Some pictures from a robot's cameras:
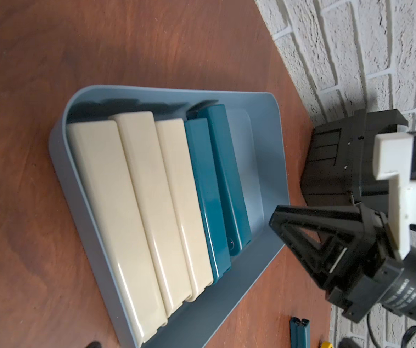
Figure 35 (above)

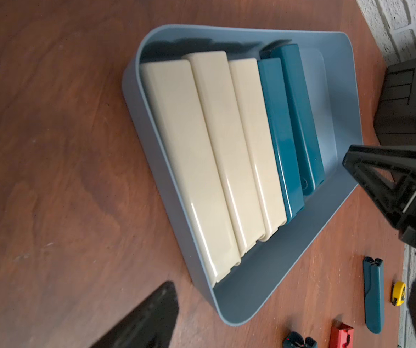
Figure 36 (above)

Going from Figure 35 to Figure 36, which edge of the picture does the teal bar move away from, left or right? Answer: left
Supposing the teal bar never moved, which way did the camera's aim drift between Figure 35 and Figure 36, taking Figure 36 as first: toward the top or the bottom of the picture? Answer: the top
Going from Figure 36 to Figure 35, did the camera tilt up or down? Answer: up
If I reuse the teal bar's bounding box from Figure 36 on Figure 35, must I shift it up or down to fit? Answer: down
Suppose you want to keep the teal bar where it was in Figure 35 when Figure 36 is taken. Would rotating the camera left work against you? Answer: yes
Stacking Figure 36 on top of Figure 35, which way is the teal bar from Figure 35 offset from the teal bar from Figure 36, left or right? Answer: left
